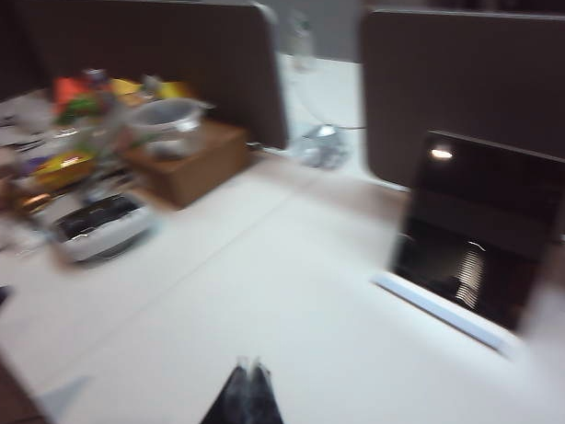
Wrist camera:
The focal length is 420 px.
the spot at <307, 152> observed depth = 97.8 cm
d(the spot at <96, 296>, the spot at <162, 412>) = 26.6 cm
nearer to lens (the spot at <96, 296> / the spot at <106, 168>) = the spot at <96, 296>
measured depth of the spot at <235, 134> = 95.0 cm
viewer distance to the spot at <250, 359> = 57.1 cm
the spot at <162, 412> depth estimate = 52.3 cm
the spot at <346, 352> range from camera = 56.3 cm
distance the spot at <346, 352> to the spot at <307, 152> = 53.1 cm
